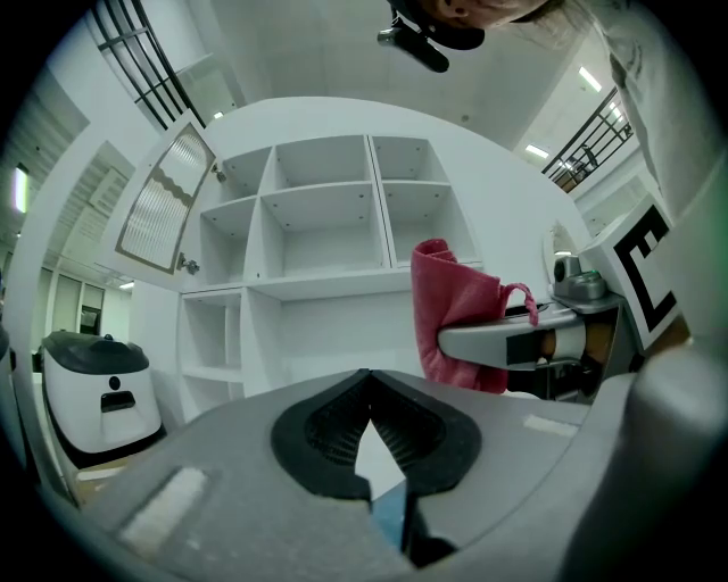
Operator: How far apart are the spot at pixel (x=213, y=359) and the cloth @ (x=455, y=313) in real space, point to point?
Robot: around 77.0 cm
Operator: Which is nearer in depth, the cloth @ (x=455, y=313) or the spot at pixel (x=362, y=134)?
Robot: the cloth @ (x=455, y=313)
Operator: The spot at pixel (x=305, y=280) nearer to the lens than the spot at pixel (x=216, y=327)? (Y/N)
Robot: Y
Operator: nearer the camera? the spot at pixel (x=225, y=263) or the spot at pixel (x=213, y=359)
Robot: the spot at pixel (x=213, y=359)
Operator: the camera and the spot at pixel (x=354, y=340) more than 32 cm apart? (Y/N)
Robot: Y
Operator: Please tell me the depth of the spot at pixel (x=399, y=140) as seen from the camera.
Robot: around 58.5 cm
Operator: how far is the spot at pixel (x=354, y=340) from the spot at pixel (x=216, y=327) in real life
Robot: around 54.3 cm
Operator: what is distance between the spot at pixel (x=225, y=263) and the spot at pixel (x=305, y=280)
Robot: around 50.7 cm
